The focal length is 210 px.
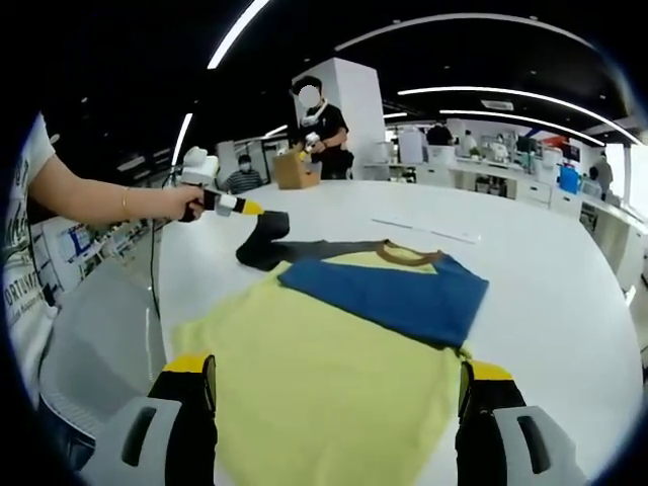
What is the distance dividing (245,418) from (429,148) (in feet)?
8.610

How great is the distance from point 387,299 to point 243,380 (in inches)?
8.37

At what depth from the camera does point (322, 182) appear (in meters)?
1.429

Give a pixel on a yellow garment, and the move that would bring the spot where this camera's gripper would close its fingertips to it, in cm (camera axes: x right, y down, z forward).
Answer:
(334, 354), offset (-1.1, 4.9, 9.6)

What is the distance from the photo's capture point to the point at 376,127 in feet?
9.103

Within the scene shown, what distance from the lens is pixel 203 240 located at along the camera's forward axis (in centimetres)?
68.5

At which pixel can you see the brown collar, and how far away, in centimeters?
(405, 253), 38.8 centimeters

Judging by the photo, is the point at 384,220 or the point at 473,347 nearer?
the point at 473,347

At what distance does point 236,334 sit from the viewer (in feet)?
0.867

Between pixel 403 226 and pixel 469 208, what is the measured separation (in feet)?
1.026

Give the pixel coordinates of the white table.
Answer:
[547,273]

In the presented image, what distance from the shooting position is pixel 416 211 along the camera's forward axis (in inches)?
24.80

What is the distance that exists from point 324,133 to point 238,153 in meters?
4.748

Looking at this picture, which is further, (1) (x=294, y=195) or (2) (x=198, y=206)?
(1) (x=294, y=195)

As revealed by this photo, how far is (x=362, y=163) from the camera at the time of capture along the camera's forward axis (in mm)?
2737

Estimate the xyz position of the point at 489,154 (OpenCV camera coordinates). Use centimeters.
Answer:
(390.6, -271.0, 387.3)

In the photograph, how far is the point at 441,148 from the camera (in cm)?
192.4

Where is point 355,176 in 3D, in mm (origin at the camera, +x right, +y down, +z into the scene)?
(284, -1141, 2720)

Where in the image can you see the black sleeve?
(265, 243)

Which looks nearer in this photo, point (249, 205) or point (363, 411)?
point (363, 411)

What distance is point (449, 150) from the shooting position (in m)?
1.948
